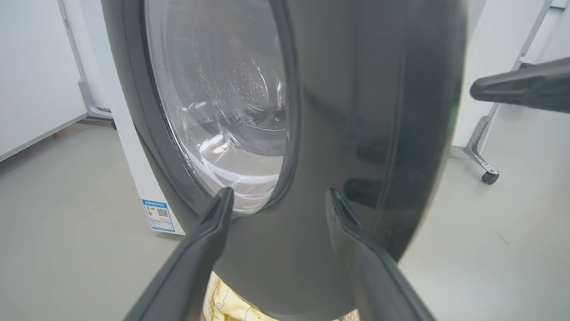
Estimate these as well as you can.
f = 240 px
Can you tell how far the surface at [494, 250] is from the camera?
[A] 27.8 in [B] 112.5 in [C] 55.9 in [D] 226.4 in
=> [A]
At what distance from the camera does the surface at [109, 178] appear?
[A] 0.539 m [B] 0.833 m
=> [B]
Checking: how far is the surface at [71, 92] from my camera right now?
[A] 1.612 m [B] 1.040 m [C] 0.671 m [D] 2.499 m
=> [B]
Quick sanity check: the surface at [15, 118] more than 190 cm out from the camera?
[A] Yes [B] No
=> [B]
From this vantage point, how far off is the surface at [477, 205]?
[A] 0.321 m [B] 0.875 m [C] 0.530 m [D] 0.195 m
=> [B]
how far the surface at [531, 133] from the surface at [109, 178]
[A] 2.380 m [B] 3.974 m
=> [A]
